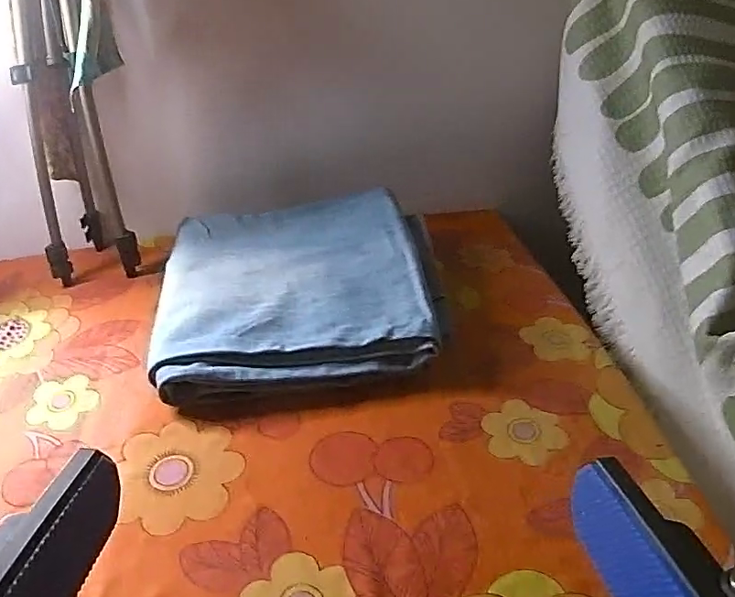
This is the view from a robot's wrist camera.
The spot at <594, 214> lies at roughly 524 millimetres from the camera.
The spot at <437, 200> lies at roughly 691 millimetres from the camera.
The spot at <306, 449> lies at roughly 381 millimetres from the camera.
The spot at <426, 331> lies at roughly 417 millimetres from the camera.
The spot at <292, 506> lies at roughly 336 millimetres from the camera.
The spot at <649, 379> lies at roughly 460 millimetres from the camera.
